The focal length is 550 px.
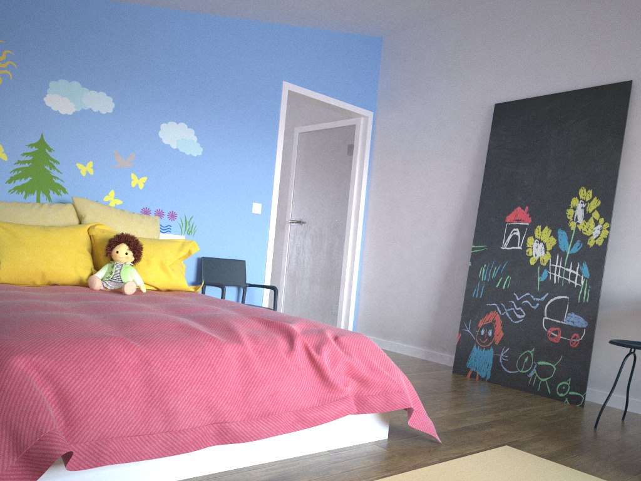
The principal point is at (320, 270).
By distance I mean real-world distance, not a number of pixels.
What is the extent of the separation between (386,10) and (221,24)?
4.15 ft

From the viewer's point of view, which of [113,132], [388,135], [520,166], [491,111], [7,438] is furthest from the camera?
[388,135]

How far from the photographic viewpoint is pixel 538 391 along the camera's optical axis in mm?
3546

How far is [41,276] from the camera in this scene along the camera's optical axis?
2764mm

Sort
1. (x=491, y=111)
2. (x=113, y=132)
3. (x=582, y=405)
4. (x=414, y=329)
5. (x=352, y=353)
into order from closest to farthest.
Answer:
1. (x=352, y=353)
2. (x=582, y=405)
3. (x=113, y=132)
4. (x=491, y=111)
5. (x=414, y=329)

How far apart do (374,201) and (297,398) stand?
337 cm

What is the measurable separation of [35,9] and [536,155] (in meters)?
3.30

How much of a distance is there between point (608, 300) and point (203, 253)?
2763 mm

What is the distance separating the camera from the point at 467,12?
14.5ft

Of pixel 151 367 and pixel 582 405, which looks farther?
pixel 582 405

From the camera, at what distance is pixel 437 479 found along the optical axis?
76.4 inches

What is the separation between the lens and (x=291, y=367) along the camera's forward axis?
196 cm

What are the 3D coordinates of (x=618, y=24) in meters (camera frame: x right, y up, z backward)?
(1.89, 1.57, -3.52)

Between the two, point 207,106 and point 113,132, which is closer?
point 113,132

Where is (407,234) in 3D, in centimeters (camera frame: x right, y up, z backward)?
(74, 31, -476)

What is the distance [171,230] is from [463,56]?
266 cm

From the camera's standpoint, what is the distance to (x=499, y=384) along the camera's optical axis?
12.3 feet

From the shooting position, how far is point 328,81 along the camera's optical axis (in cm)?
475

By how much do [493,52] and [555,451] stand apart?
3.05 metres

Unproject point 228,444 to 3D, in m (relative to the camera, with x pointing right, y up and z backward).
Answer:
(-0.31, -0.58, -1.85)

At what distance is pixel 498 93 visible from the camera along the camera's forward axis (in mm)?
4154

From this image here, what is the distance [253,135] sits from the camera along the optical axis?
431 centimetres

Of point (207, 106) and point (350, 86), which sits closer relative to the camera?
point (207, 106)
